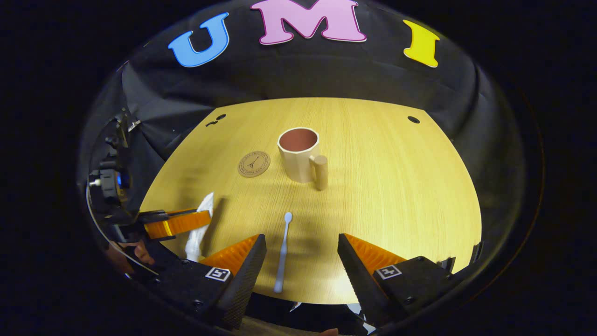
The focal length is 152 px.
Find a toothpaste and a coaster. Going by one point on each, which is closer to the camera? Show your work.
Toothpaste: pixel (199, 232), depth ≈ 19.4 cm
Coaster: pixel (254, 164), depth ≈ 37.3 cm
Comparison: 19.4 < 37.3
Closer: toothpaste
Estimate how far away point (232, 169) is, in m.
0.377
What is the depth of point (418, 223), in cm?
22.0
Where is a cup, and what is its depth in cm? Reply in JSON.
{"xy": [300, 154], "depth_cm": 24.9}
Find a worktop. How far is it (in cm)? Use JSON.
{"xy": [397, 186], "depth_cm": 28.2}
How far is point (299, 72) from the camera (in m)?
0.461
